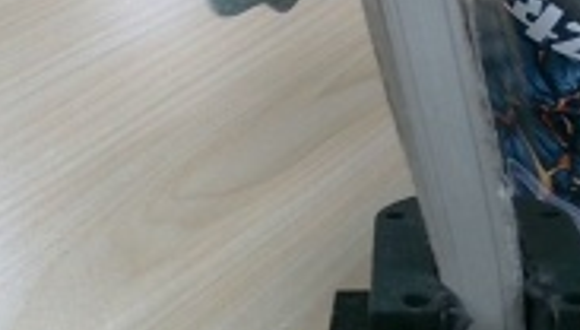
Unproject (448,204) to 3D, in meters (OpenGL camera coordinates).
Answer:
(0.019, -0.005, -0.079)

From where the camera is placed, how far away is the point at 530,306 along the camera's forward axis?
77 millimetres

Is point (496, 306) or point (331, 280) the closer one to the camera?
point (496, 306)

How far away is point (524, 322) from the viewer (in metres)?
0.079

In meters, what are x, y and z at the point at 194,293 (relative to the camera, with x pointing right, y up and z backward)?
(-0.027, -0.038, -0.207)

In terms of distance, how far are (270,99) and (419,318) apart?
0.689 feet

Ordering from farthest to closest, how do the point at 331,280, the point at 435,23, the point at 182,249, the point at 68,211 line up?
1. the point at 68,211
2. the point at 182,249
3. the point at 331,280
4. the point at 435,23

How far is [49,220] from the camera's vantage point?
24.4 centimetres

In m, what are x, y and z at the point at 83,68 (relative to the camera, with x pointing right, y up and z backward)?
(-0.086, 0.041, -0.318)

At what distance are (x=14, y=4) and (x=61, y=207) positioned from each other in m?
0.171

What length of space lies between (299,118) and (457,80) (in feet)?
0.628

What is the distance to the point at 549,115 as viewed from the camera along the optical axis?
0.233 metres

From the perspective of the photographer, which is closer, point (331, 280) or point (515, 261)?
point (515, 261)

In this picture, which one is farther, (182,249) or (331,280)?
(182,249)

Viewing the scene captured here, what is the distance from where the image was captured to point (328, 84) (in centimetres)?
28.2

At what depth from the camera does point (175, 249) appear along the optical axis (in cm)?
22.3

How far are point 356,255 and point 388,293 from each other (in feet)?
0.423

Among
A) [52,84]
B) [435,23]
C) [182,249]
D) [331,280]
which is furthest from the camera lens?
[52,84]

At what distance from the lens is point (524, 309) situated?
0.259 ft

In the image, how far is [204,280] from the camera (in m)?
0.211

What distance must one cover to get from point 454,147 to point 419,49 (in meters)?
0.012

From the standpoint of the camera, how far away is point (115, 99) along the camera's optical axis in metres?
0.295

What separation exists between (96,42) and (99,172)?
0.097 m
